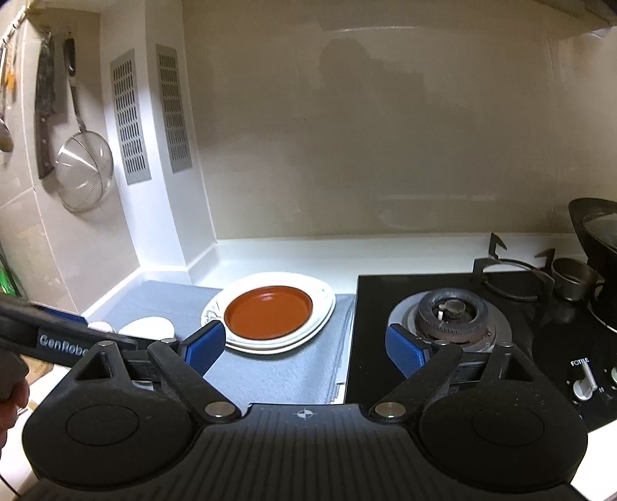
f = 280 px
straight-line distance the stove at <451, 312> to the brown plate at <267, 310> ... 11.6 in
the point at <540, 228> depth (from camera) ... 21.0 in
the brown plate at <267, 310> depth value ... 19.0 in
